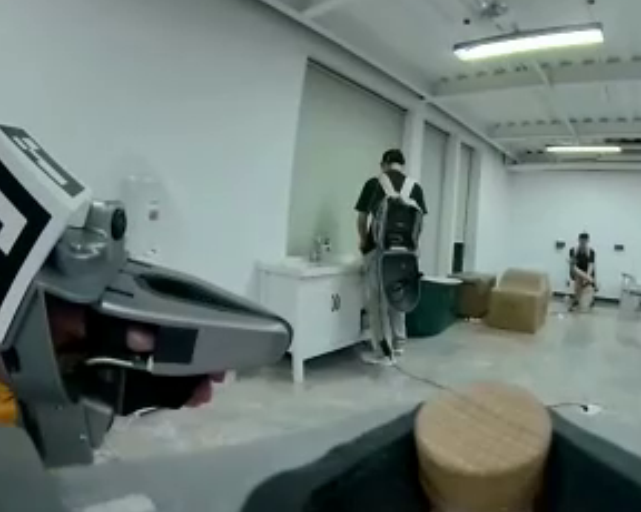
Input: How far into the scene is the spot at (479, 136), counting from the camera?
Output: About 4.56 metres
Input: Please report the distance between the lens and the spot at (392, 90).
Output: About 3.51 metres
Input: Need depth of the spot at (176, 194) from the camera.
Output: About 2.34 metres
Input: Tell me the distance between the spot at (176, 194) and the spot at (392, 90).
Output: About 2.50 metres
Input: Check whether the spot at (214, 52) lies at a greater depth than the spot at (352, 96). Return a boolean.
Output: False
Input: Kindly provide the distance between the spot at (196, 141) and the spot at (348, 87).
Output: About 1.66 metres
